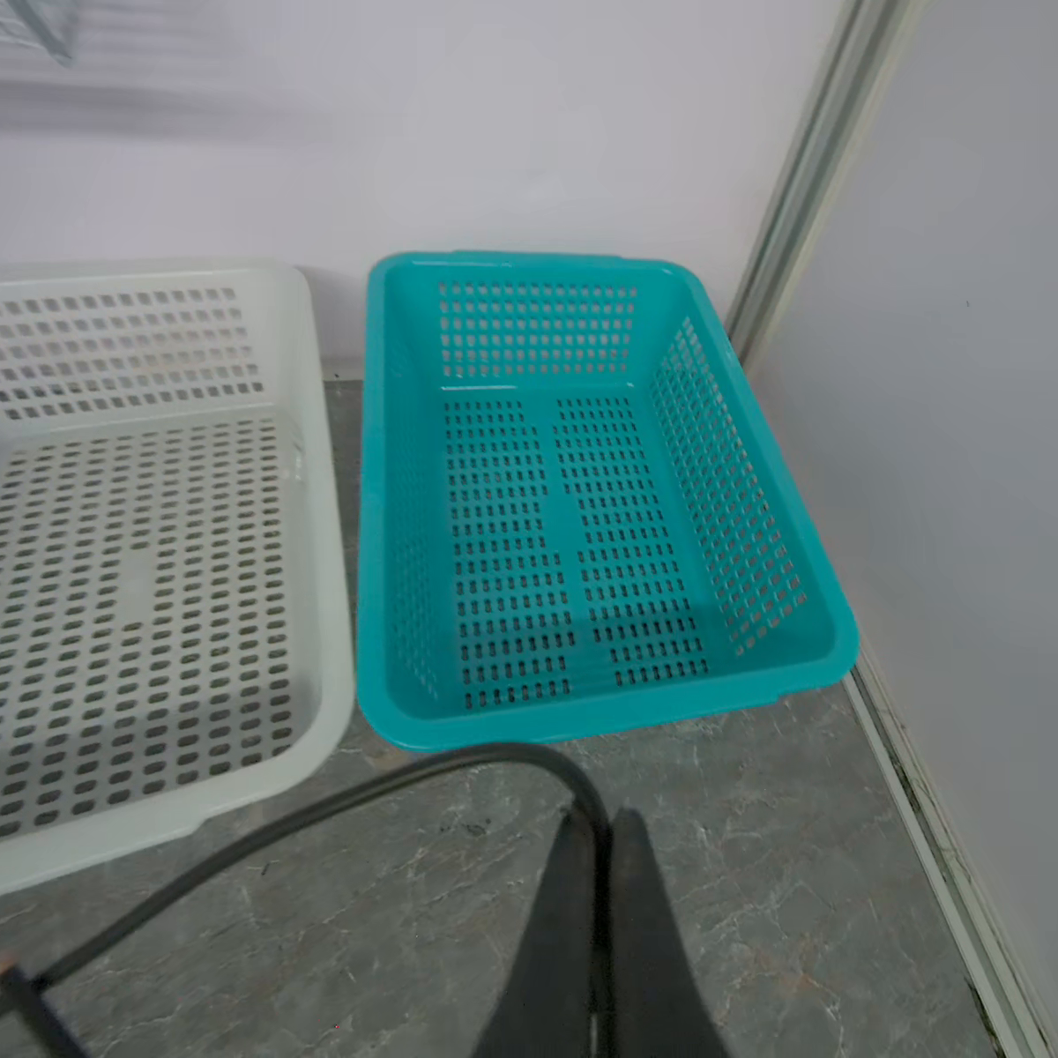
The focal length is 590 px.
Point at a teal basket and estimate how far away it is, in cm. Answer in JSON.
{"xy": [595, 575], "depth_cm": 44.0}
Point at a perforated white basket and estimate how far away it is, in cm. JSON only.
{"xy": [48, 629], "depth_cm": 35.6}
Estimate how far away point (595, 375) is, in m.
0.540
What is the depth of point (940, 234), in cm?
39.2
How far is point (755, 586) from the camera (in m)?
0.390
